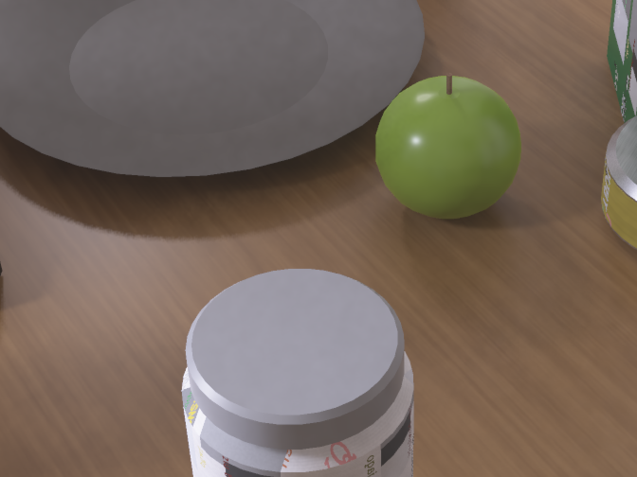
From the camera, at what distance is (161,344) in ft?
2.18

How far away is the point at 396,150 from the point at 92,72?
205 mm

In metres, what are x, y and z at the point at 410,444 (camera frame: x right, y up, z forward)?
(0.030, -0.066, 0.491)

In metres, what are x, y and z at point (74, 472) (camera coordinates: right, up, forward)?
(-0.097, -0.093, 0.613)

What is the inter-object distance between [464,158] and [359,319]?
21.6cm

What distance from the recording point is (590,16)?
843 mm

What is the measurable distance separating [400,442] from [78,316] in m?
0.24

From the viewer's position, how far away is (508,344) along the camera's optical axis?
65.7 centimetres

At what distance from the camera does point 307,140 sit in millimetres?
743

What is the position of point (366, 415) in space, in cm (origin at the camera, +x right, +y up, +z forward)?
(1.4, -5.3, 45.7)

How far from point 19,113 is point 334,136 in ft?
0.53

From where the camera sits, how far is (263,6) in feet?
2.81

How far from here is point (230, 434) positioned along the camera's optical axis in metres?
0.46

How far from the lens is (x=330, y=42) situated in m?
0.83

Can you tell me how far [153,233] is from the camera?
721 mm

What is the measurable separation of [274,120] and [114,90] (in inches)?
3.56

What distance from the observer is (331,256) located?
0.70m
